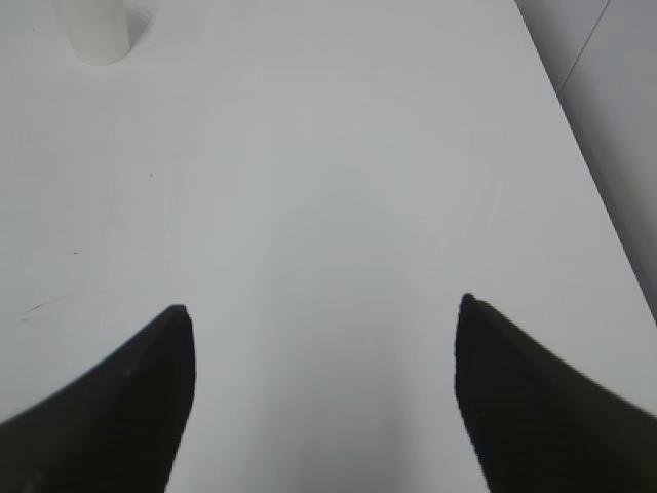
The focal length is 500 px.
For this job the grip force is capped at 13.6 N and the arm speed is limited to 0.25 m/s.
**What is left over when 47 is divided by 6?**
Dividing 47 by 6 leaves a remainder of 5.

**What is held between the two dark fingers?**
Nothing

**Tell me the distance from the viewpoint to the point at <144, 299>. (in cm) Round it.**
approx. 35 centimeters

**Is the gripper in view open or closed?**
Open

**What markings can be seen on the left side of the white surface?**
Small dark specks and a thin scuff

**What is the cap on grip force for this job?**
The grip force is capped at 13.6 N.

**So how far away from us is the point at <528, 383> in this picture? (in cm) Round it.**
approx. 9 centimeters

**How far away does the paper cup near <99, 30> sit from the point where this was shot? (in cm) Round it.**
approx. 47 centimeters

